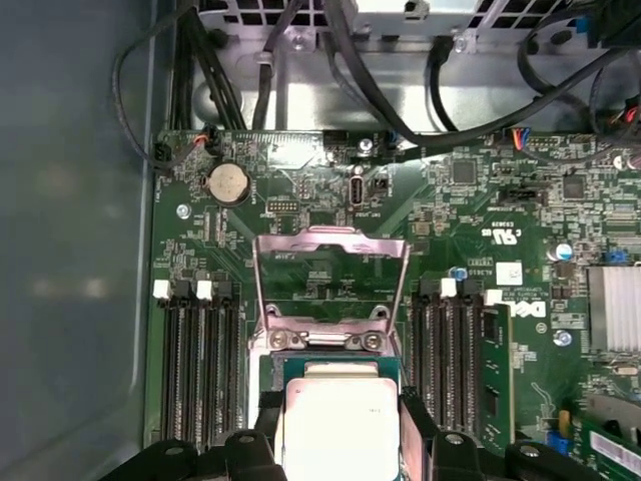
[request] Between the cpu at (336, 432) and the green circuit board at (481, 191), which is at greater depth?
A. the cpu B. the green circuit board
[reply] B. the green circuit board
